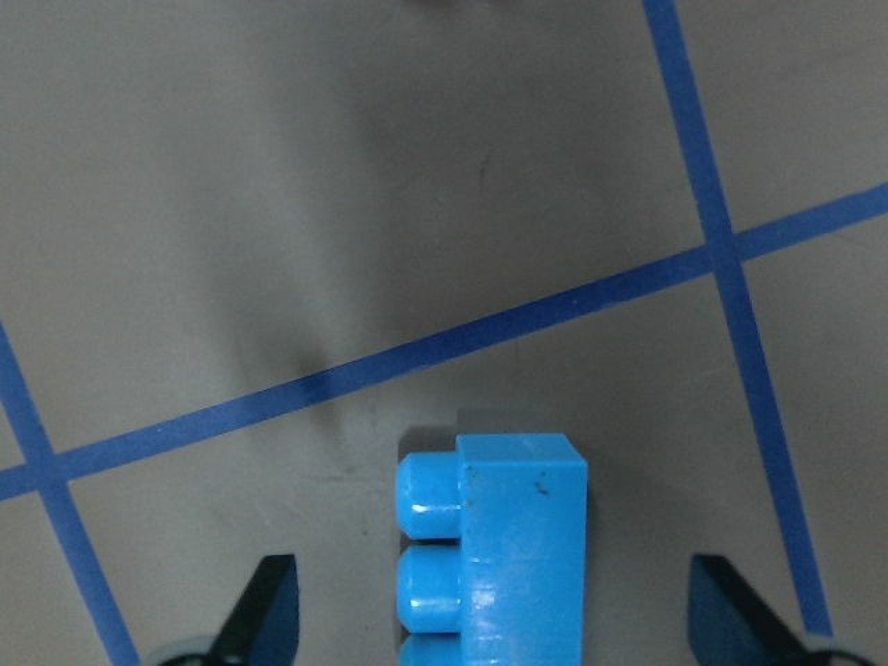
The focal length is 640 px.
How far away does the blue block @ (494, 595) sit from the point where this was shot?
19.5 cm
